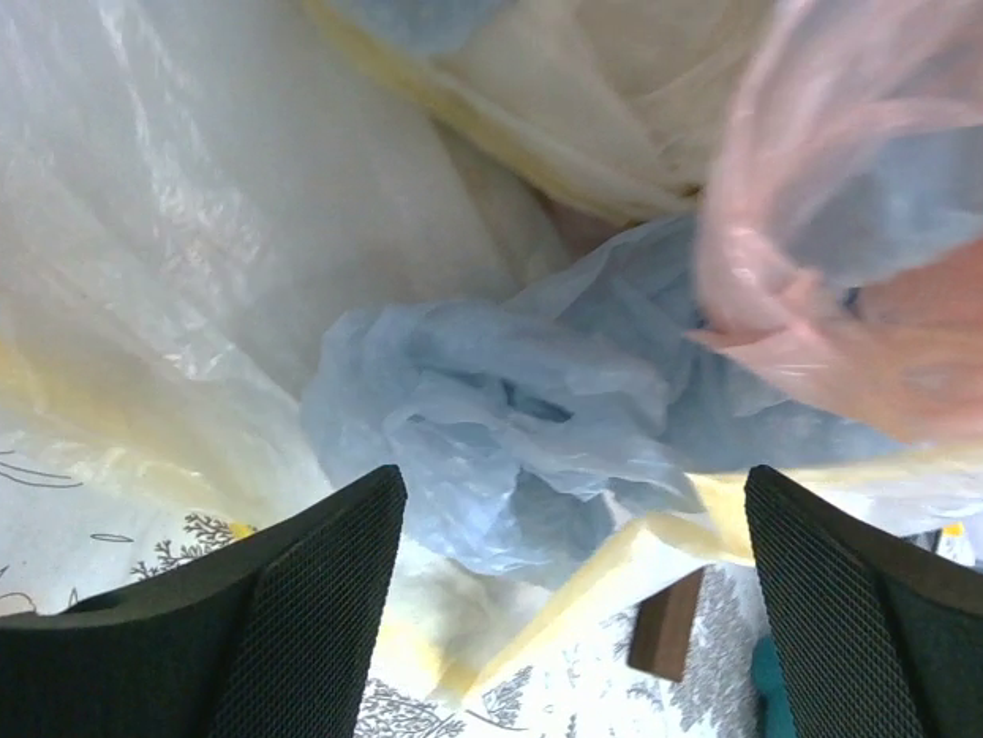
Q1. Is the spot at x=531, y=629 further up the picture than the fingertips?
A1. no

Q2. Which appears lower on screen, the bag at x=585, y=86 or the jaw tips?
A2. the jaw tips

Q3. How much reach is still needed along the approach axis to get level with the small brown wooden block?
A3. 4.0 centimetres

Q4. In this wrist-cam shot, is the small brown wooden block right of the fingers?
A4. yes

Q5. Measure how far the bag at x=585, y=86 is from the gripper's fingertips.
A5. 12.7 centimetres

